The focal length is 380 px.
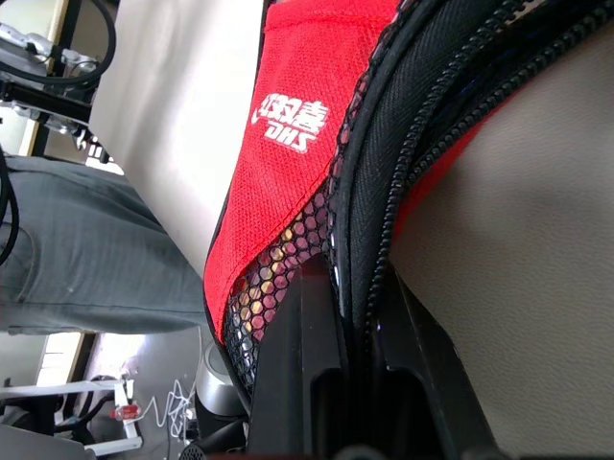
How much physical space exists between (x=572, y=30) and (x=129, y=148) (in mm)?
434

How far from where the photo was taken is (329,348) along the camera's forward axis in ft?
0.20

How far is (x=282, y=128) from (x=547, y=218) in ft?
0.25

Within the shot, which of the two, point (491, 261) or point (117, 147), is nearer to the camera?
point (491, 261)

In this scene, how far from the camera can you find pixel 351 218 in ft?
0.23

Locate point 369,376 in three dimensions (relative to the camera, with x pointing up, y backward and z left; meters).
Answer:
(-0.026, -0.067, -0.012)

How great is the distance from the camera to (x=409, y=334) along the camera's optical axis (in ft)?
0.21

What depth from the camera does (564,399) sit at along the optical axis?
83 millimetres

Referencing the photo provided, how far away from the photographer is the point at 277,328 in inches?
2.62

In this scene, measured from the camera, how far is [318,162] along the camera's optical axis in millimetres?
103

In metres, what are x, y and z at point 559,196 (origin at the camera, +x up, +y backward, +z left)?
(0.008, -0.088, -0.060)

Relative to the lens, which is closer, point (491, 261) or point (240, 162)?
point (491, 261)

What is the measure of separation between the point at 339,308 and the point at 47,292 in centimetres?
61.8

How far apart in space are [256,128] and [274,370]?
0.294ft

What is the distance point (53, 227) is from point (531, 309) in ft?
2.05

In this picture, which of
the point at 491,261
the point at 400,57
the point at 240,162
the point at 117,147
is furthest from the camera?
the point at 117,147

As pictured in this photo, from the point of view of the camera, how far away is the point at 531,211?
0.09m

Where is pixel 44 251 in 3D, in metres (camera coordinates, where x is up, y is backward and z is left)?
(-0.031, -0.538, 0.375)

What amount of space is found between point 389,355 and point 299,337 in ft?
0.05

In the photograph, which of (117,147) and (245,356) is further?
(117,147)

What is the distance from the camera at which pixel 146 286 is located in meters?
0.64

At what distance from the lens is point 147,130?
38.5 centimetres

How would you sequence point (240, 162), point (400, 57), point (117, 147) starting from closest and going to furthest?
point (400, 57) → point (240, 162) → point (117, 147)
